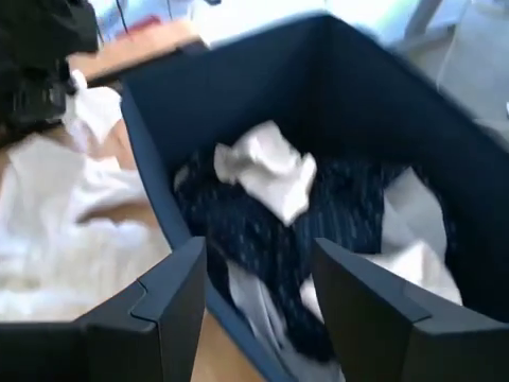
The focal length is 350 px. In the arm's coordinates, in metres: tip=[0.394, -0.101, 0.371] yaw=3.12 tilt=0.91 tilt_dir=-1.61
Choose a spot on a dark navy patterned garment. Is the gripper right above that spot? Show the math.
Dark navy patterned garment: pixel (349, 202)
Spot straight below the gripper: (226, 365)
Offset right in the image ≈ 0.113 m
Offset up in the image ≈ 0.125 m
Image right, in the arm's axes = (cos(yaw), sin(yaw)) = (cos(3.12), sin(3.12)) = (-1.000, 0.022)
Image up, in the arm's axes = (-sin(yaw), cos(yaw)) = (-0.022, -1.000)
Move = offset right × image right + offset up × image up = 0.113 × (-1.000, 0.022) + 0.125 × (-0.022, -1.000) = (-0.116, -0.123) m
New position = tip + move = (0.394, -0.101) + (-0.116, -0.123) = (0.278, -0.224) m
Distance to move = √((-0.116)² + (-0.123)²) = 0.169 m
Lined up (within 0.02 m)? 0.169 ≥ 0.02, so no
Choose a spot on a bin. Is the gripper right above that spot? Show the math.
Bin: pixel (349, 73)
Spot straight below the gripper: (226, 365)
Offset right in the image ≈ 0.136 m
Offset up in the image ≈ 0.286 m
Image right, in the arm's axes = (cos(yaw), sin(yaw)) = (cos(3.12), sin(3.12)) = (-1.000, 0.022)
Image up, in the arm's axes = (-sin(yaw), cos(yaw)) = (-0.022, -1.000)
Move = offset right × image right + offset up × image up = 0.136 × (-1.000, 0.022) + 0.286 × (-0.022, -1.000) = (-0.142, -0.283) m
New position = tip + move = (0.394, -0.101) + (-0.142, -0.283) = (0.252, -0.384) m
Distance to move = √((-0.142)² + (-0.283)²) = 0.317 m
Lined up (within 0.02 m)? 0.317 ≥ 0.02, so no
